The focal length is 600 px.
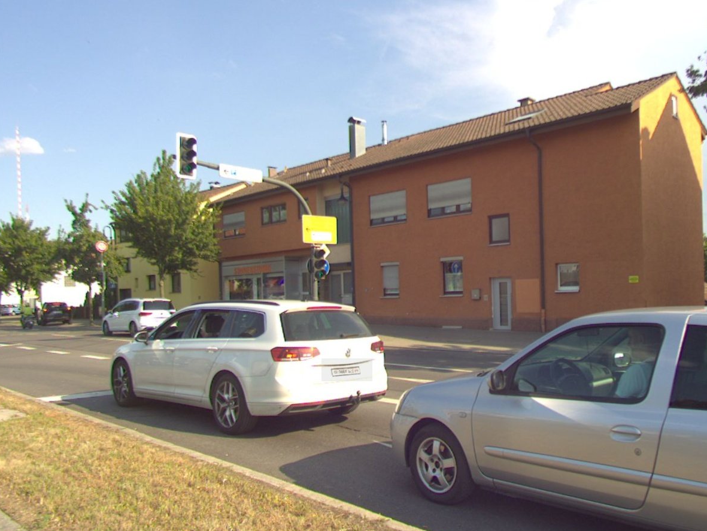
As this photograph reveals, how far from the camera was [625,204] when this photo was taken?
18.2m

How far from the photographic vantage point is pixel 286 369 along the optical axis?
6180mm

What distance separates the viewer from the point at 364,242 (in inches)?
1074

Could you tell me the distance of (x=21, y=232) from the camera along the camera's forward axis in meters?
48.4

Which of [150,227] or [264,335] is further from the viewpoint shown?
[150,227]

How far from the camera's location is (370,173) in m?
26.2

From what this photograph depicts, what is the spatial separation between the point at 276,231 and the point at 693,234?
1987cm

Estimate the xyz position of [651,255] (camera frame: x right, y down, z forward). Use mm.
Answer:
(9426, -342, 18080)

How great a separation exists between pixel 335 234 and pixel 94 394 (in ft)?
46.2

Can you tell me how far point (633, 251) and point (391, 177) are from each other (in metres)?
11.2

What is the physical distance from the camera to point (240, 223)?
3482cm

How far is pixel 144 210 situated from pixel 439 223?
47.4 feet

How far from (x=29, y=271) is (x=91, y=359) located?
3470cm

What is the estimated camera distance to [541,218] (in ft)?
66.7

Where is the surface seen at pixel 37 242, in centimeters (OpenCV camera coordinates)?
(-2444, -168, 4955)

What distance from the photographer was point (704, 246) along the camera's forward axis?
21.5m

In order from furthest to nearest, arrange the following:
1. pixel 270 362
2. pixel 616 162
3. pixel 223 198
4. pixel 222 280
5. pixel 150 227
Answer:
pixel 223 198
pixel 222 280
pixel 150 227
pixel 616 162
pixel 270 362

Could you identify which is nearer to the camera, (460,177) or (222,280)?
(460,177)

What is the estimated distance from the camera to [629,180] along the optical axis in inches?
712

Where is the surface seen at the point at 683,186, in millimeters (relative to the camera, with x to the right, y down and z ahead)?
(11697, -2767, 20235)

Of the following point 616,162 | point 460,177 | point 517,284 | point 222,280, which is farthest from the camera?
point 222,280

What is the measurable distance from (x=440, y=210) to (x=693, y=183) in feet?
31.3

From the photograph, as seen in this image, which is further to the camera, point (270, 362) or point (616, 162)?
point (616, 162)
